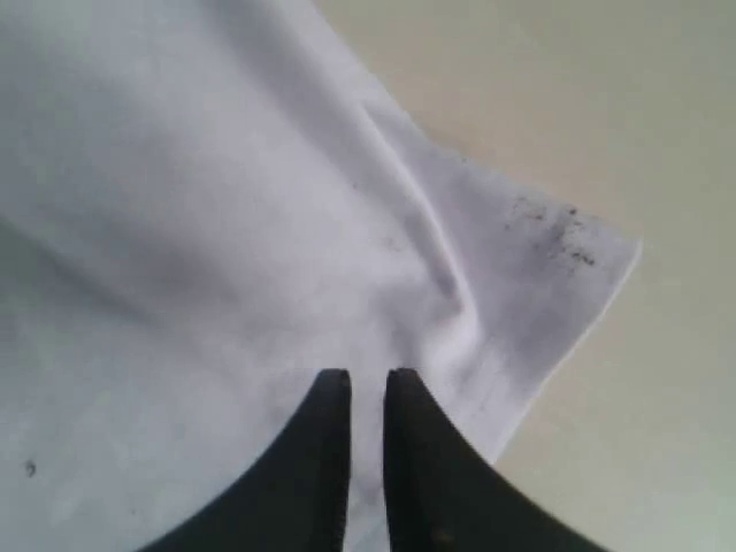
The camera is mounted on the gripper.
In this picture, how far from the camera is the white cloth near (229, 230)?

15.0 cm

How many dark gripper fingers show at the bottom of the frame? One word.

Two

Report the depth value at the spot at (531, 345).

16.6 cm

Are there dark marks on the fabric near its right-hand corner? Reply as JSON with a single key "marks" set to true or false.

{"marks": true}

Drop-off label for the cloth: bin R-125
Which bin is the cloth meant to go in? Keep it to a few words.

Bin R-125

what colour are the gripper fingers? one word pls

Black

Depth estimate for the spot at (174, 485), please.

14.5 cm

Find the depth of the spot at (93, 406).

14.2 cm

